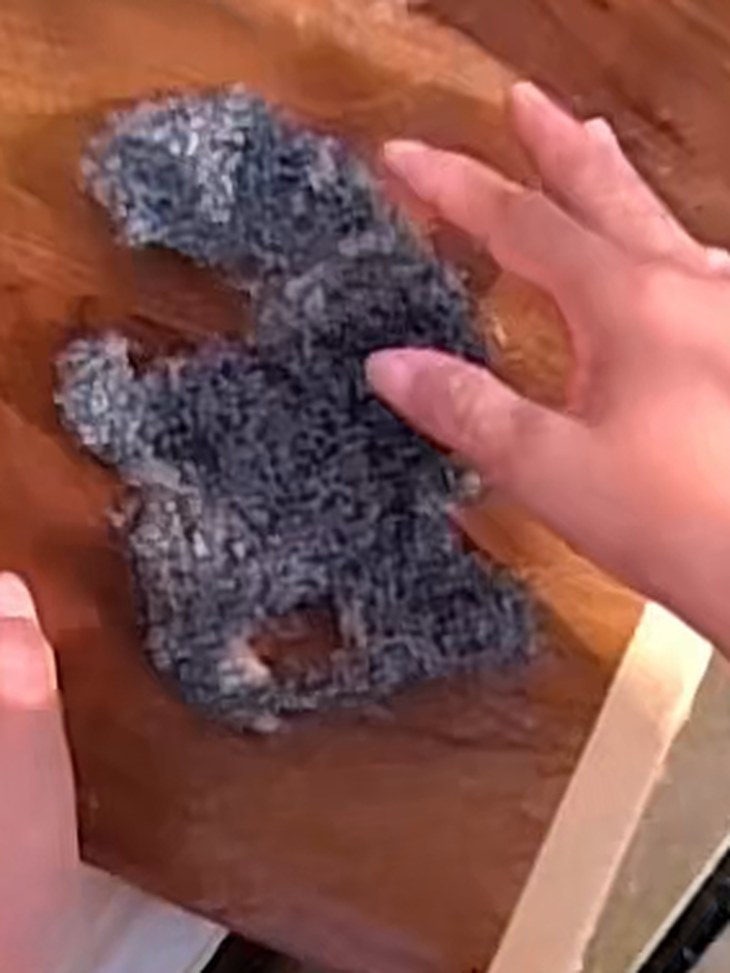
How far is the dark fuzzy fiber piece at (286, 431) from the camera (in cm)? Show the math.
Endpoints: (202, 91), (354, 704)
Physical size: about 20.9 cm
Size in pixels = sqrt((354 - 202)^2 + (704 - 91)^2) = 632 px
Focal length: about 1500 px
Depth = focal length * physical size / size in pixels = 1500 * 20.9 / 632 = 49.6 cm
